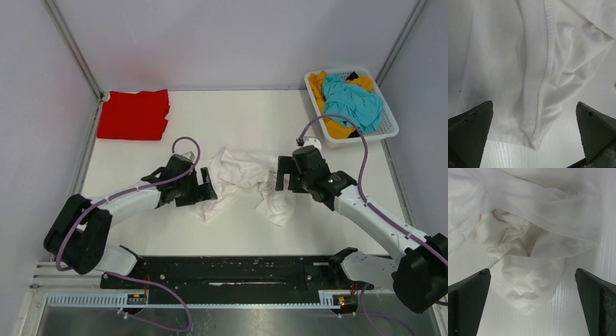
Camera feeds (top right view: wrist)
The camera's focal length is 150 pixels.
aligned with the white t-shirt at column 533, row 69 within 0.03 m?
yes
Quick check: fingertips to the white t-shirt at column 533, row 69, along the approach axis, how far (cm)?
3.8 cm
